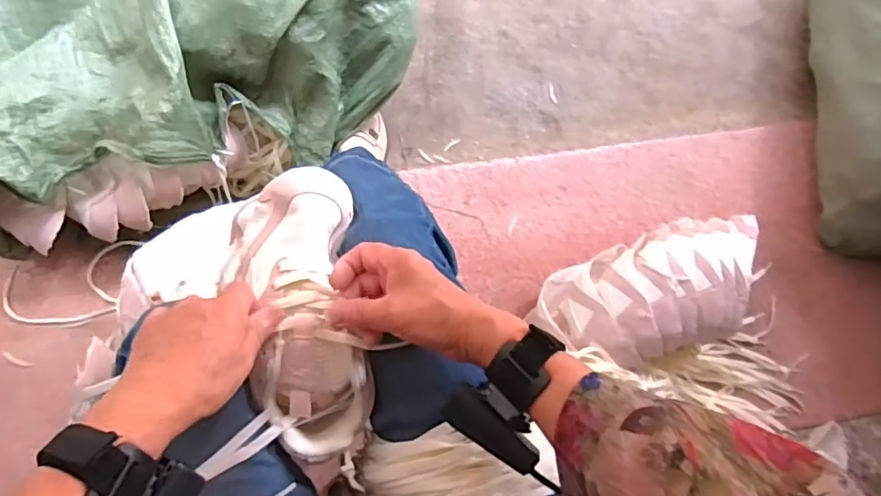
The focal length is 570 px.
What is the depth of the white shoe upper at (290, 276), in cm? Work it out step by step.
Edge pixels: (290, 169), (318, 464)
Real size ≈ 24.2 cm
Size in pixels = √((318 - 290)² + (464 - 169)²) = 296 px
Depth = focal length · real size / size in pixels = 570 · 24.2 / 296 = 46.6 cm
